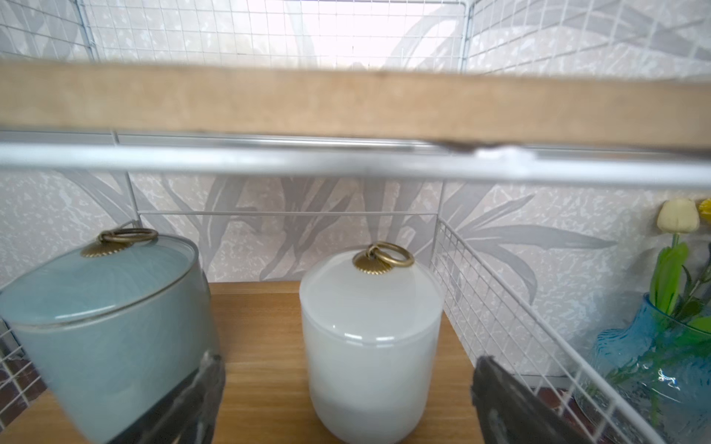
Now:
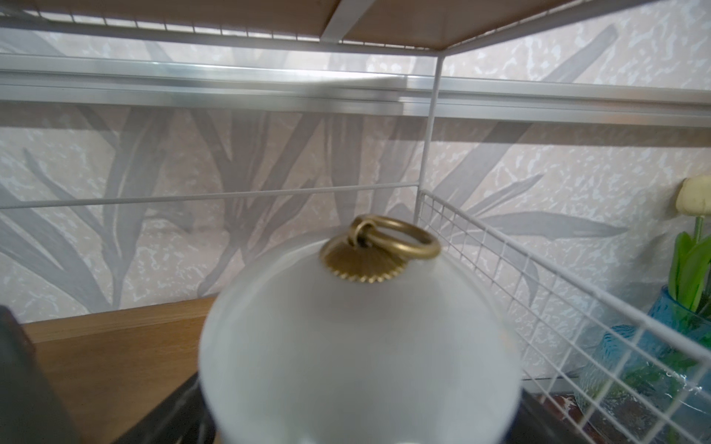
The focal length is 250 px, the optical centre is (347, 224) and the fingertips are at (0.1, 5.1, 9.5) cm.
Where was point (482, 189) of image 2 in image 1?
[482, 205]
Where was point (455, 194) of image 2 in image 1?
[460, 209]
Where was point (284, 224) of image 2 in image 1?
[326, 228]
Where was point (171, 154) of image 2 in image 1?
[252, 176]
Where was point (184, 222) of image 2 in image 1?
[256, 224]
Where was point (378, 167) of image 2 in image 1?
[398, 187]
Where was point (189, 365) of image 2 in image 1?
[271, 319]
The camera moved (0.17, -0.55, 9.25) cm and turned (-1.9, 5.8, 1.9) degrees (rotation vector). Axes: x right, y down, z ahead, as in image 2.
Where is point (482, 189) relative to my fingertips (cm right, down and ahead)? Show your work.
Match in image 1: (482, 205)
Lens distortion: small
Without the rotation = (482, 205) rotated by (1.9, -5.8, -1.9) degrees = (450, 194)
Disparity in x = 450 − 482 = -32 px
Pixels from centre = 450 − 347 = 103 px
Depth = (focal length × move right − pixels from centre × move ahead) ÷ disparity = (250 × 0.17 − 103 × 9.25) ÷ (-32) = (42.5 − 952.75) ÷ (-32) = -910.25 ÷ (-32) = 28.4 cm
Right of the camera ≈ 15.4 cm
Down from the camera ≈ -3.7 cm
From the fingertips = (right, down, depth) − fingertips = (15.4, -3.7, 28.4) − (0.1, 5.1, 9.5) = (15.3, -8.8, 18.9) cm
Between the fingers? no
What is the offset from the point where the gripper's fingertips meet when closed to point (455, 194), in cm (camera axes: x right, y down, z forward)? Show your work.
Match in image 1: (460, 209)
Lens distortion: small
Without the rotation = (460, 209) rotated by (1.9, -5.8, -1.9) degrees = (430, 198)
Disparity in x = 430 − 455 = -25 px
Pixels from centre = 430 − 347 = 83 px
Depth = (focal length × move right − pixels from centre × move ahead) ÷ disparity = (250 × 0.17 − 83 × 9.25) ÷ (-25) = (42.5 − 767.75) ÷ (-25) = -725.25 ÷ (-25) = 29.0 cm
Right of the camera ≈ 12.6 cm
Down from the camera ≈ -3.2 cm
From the fingertips = (right, down, depth) − fingertips = (12.6, -3.2, 29.0) − (0.1, 5.1, 9.5) = (12.5, -8.3, 19.5) cm
Between the fingers? no
